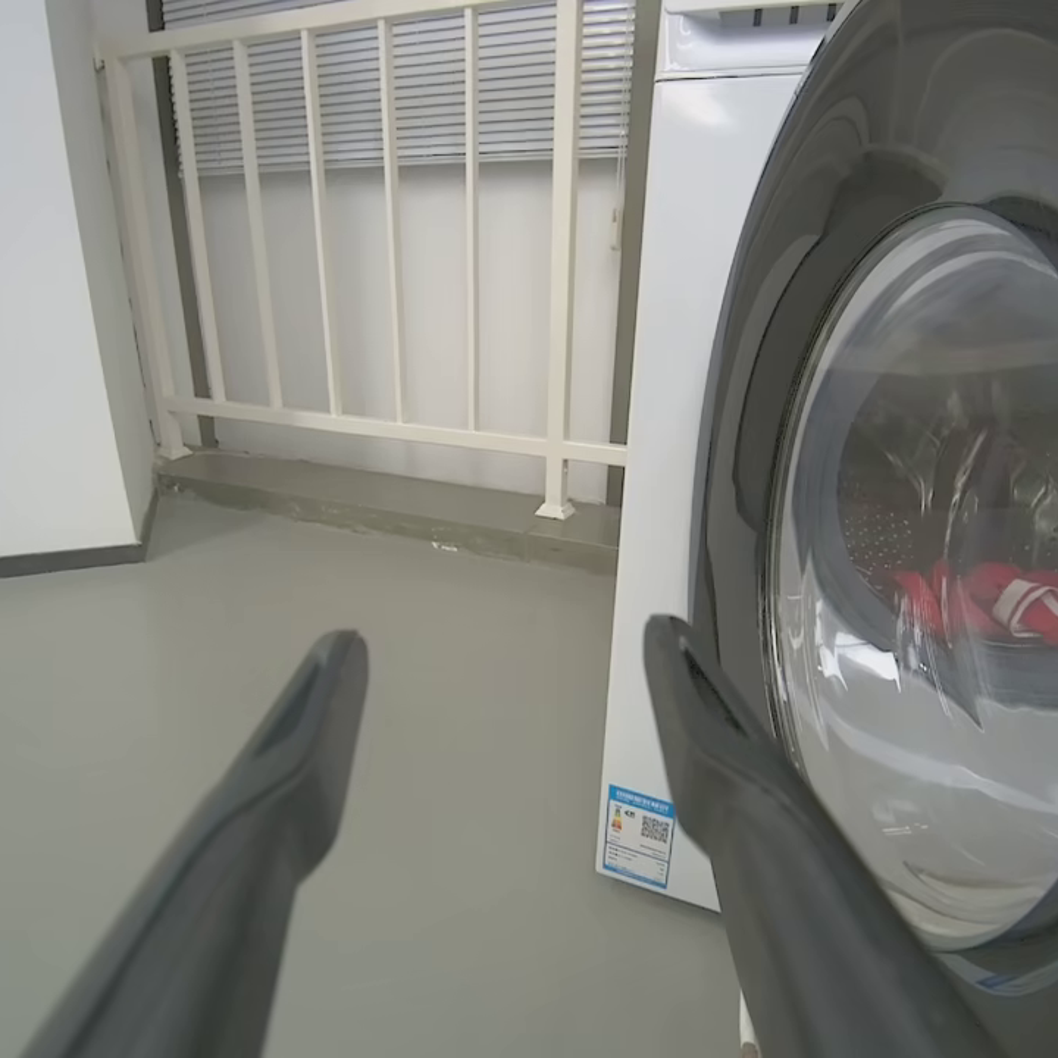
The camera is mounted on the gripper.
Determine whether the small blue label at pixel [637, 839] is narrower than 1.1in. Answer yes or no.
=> No.
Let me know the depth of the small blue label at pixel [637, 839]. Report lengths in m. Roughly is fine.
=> About 0.64m.
